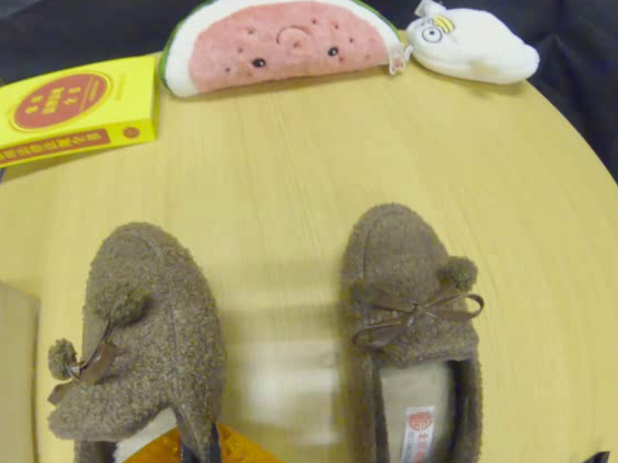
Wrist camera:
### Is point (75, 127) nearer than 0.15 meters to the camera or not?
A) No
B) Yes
A

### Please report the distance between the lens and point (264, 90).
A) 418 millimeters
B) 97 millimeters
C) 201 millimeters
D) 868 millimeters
A

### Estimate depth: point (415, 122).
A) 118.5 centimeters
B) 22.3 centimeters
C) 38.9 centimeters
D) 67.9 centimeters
C

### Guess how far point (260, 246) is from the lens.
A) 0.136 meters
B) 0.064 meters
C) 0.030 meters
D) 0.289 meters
D

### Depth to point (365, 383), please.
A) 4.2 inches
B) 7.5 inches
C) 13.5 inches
B

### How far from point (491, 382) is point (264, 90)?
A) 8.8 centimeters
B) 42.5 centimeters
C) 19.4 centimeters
B

